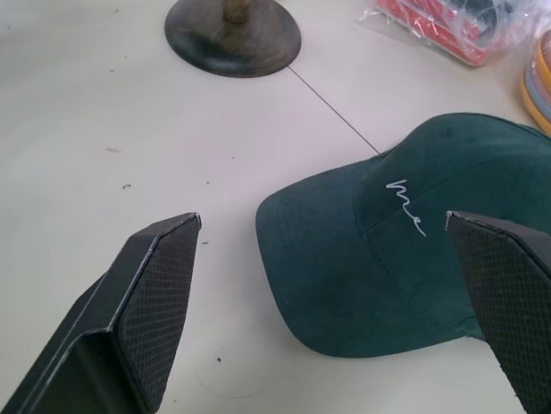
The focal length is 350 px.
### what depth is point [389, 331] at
About 235 millimeters from the camera.

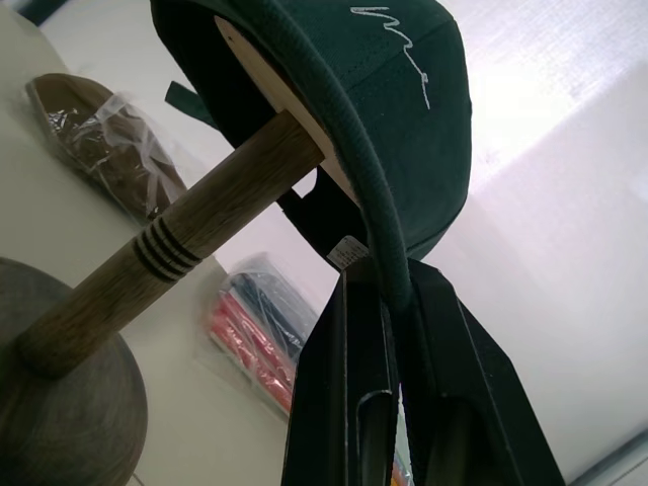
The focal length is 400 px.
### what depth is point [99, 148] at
About 377 millimeters from the camera.

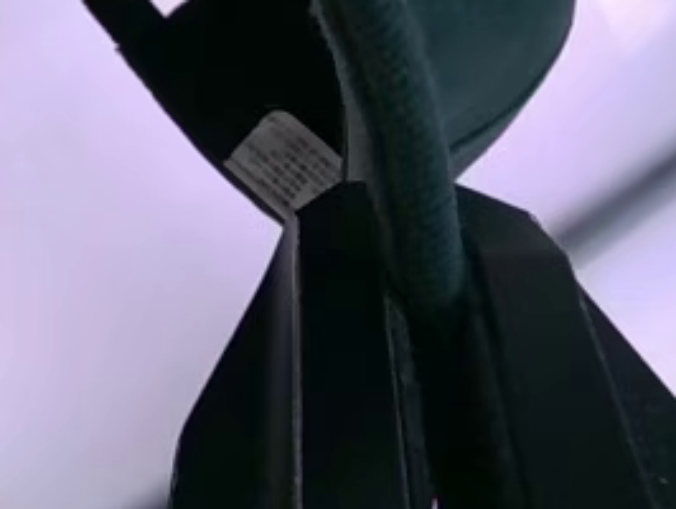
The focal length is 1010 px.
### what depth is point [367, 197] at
About 87 millimeters from the camera.

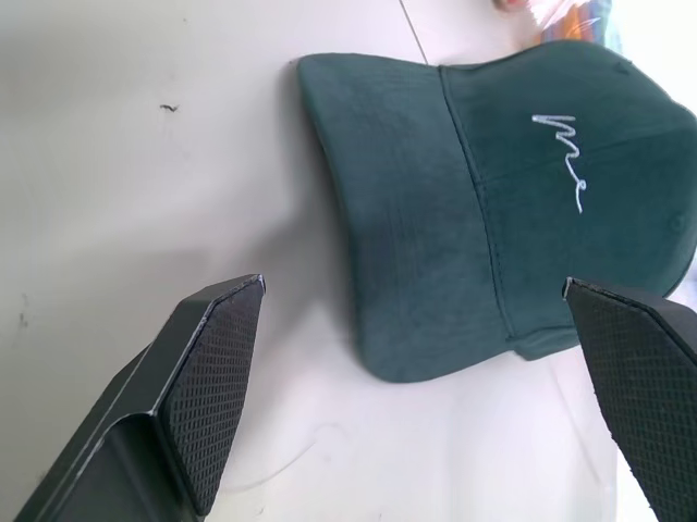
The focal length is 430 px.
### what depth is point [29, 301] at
About 95 millimeters from the camera.

